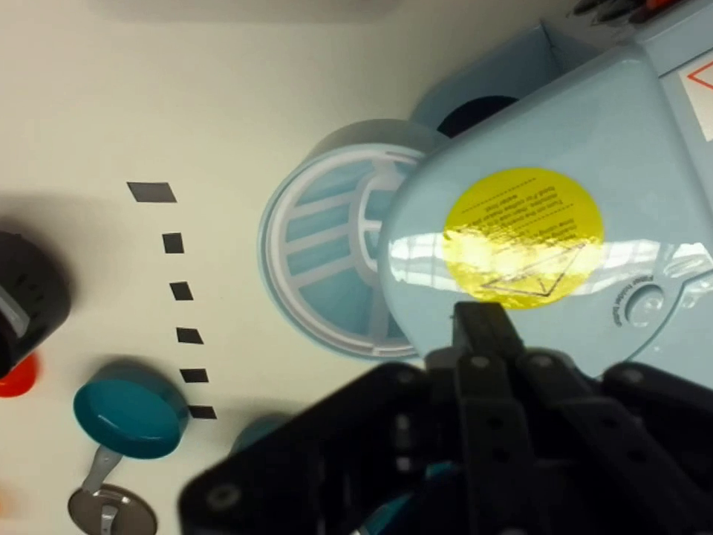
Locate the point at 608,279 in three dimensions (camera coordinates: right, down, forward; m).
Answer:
(0.105, 0.005, 0.223)

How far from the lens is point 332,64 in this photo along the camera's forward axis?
0.40m

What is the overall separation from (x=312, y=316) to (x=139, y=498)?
52.3 centimetres

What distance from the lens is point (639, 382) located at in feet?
0.38

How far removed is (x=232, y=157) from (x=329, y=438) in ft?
1.23

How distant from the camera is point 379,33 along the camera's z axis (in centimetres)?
38.4

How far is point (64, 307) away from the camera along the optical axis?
0.52m

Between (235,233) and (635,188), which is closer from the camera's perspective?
(635,188)

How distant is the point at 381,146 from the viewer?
0.23 metres

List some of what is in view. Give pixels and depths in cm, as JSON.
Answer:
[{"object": "yellow label", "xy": [526, 236], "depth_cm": 22.1}, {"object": "glossy cover", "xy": [639, 216], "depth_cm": 21.0}]

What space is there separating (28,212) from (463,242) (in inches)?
16.89

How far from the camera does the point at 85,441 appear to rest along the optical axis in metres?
0.64

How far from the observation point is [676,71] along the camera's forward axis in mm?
191

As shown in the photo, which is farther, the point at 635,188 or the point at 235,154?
the point at 235,154

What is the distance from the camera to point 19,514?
731 millimetres

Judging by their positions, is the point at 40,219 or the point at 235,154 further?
the point at 40,219

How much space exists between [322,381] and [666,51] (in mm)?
419

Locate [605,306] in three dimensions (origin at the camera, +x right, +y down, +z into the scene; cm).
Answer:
(10.6, 1.7, 22.9)
